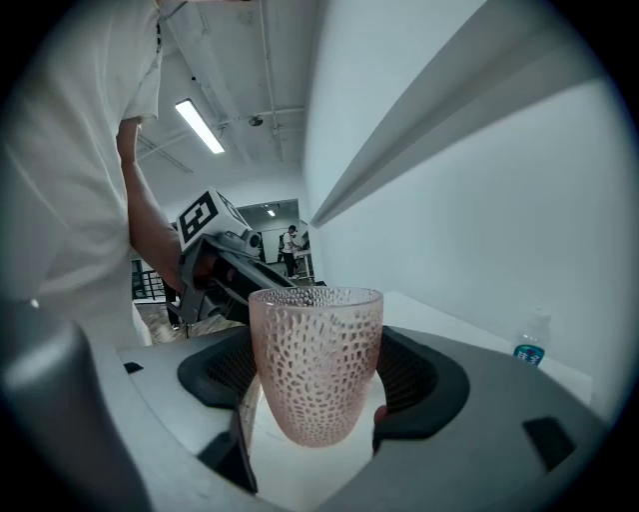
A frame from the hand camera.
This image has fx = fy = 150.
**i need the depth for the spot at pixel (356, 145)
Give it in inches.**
about 25.6in

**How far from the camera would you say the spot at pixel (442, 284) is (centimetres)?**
about 46.7cm

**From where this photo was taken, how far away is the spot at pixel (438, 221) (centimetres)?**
about 46.1cm

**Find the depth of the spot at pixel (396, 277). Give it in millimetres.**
about 776mm

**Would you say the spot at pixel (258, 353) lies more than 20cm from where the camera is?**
no

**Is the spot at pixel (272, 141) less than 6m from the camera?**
yes

